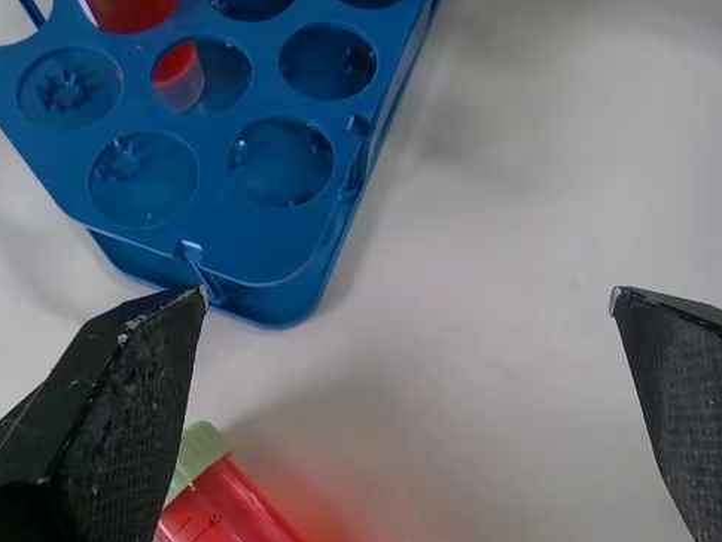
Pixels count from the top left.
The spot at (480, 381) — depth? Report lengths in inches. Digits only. 7.2
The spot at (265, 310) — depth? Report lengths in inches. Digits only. 7.3
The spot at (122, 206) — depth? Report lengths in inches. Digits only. 6.3
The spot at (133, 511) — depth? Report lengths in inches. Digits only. 2.8
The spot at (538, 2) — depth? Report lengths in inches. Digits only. 9.2
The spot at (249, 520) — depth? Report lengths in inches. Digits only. 5.8
